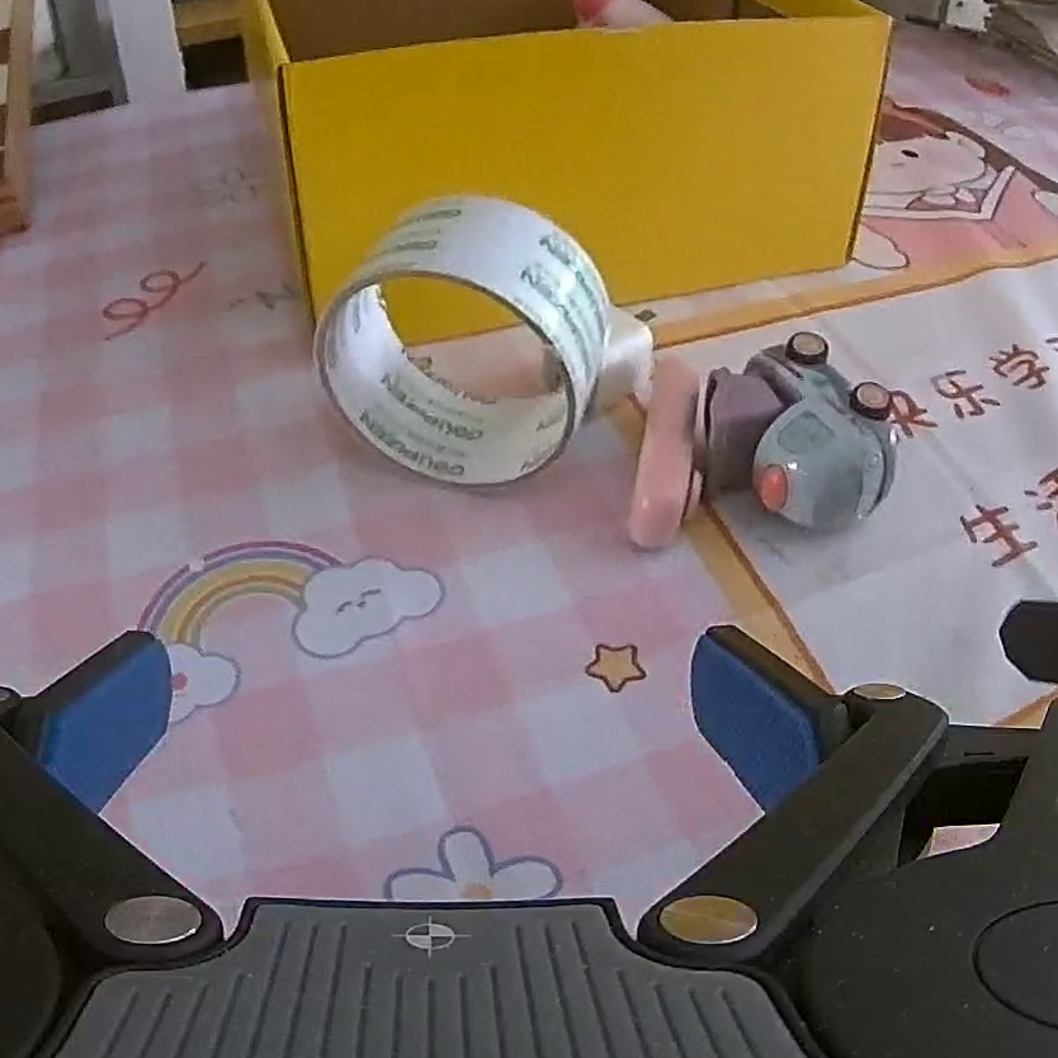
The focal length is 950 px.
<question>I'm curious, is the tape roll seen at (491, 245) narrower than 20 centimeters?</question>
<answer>yes</answer>
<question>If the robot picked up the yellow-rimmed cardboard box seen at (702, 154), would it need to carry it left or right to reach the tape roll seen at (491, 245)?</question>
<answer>left</answer>
